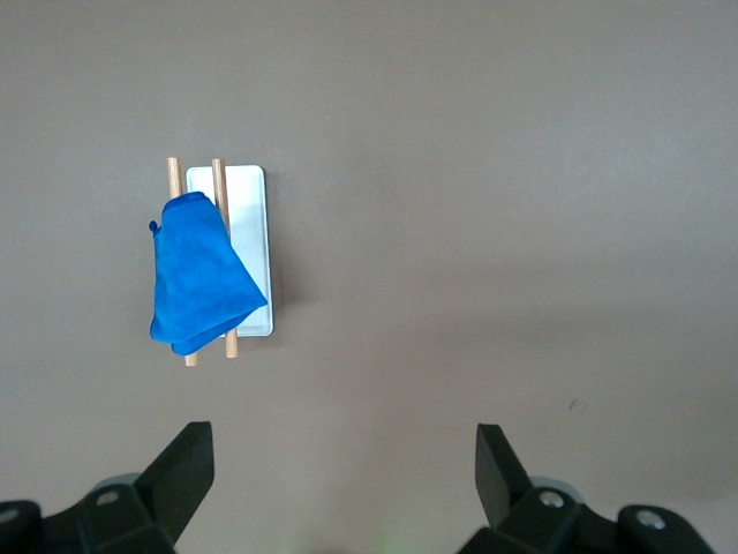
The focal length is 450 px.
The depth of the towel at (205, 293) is 0.51 m.
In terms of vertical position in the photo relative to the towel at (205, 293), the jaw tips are further down.
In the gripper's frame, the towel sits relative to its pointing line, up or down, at 0.02 m up.
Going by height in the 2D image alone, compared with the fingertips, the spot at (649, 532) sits lower.
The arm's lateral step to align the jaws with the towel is 0.18 m to the left.
